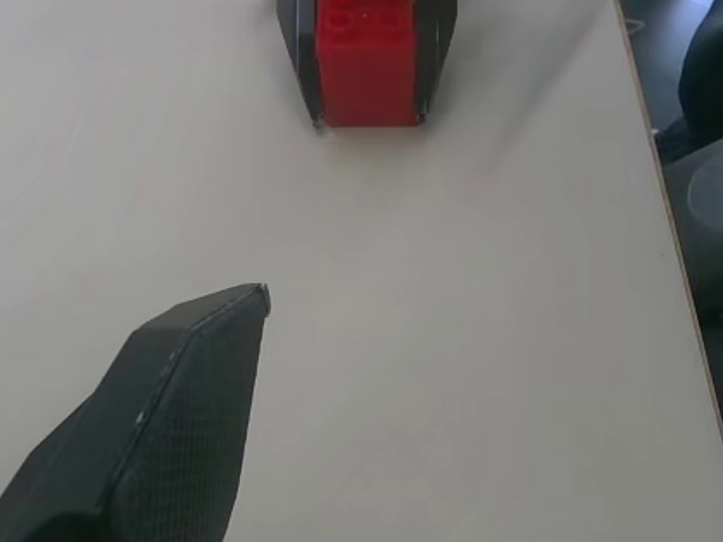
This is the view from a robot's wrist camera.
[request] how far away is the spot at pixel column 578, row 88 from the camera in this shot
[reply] 249 millimetres
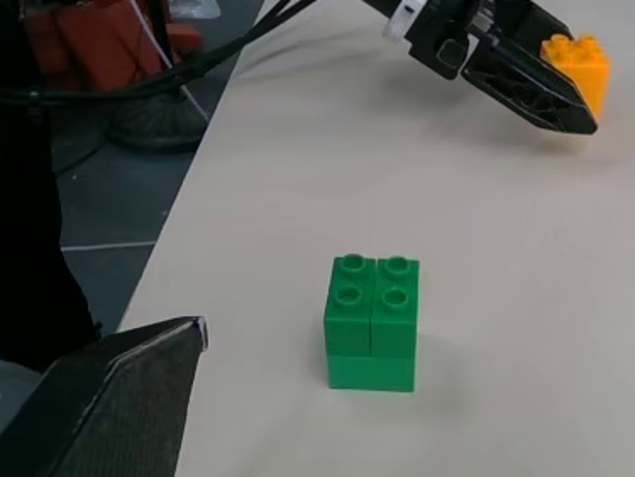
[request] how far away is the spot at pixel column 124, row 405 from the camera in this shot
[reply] 75 millimetres
